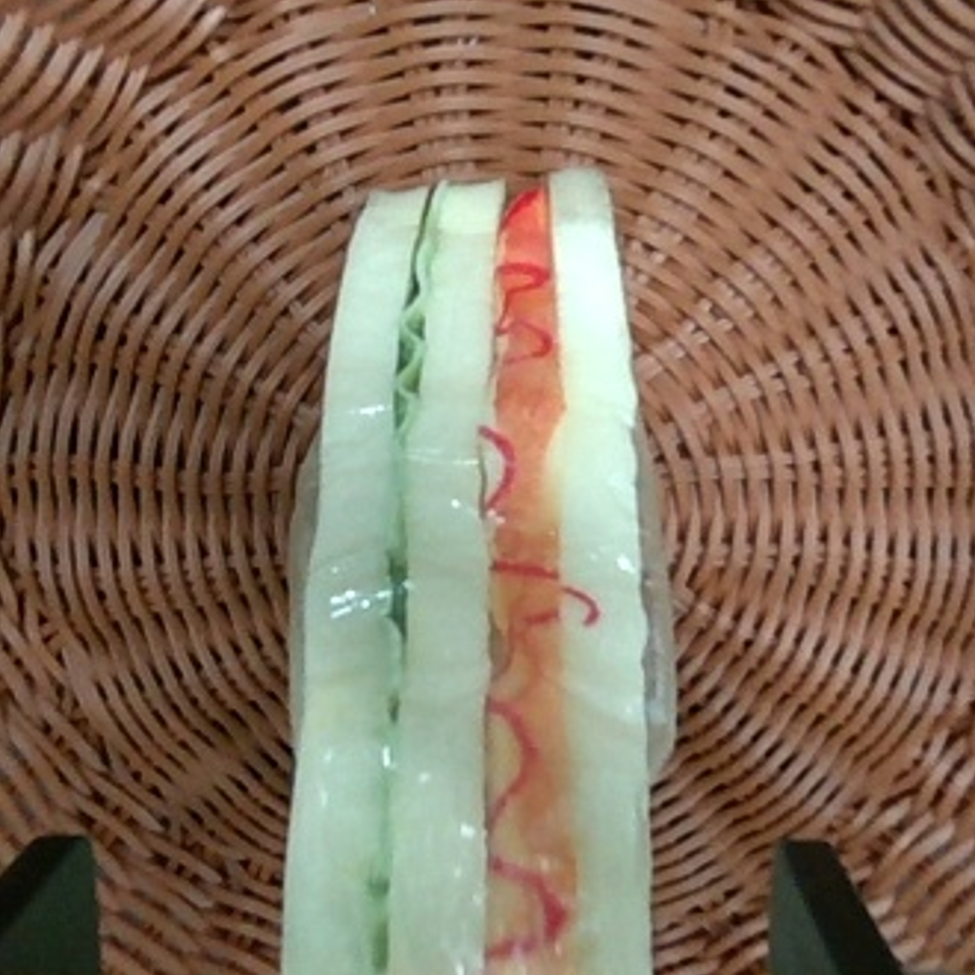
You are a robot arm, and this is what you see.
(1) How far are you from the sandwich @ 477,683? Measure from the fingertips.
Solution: 1.1 in
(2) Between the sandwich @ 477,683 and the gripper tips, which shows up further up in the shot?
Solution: the sandwich @ 477,683
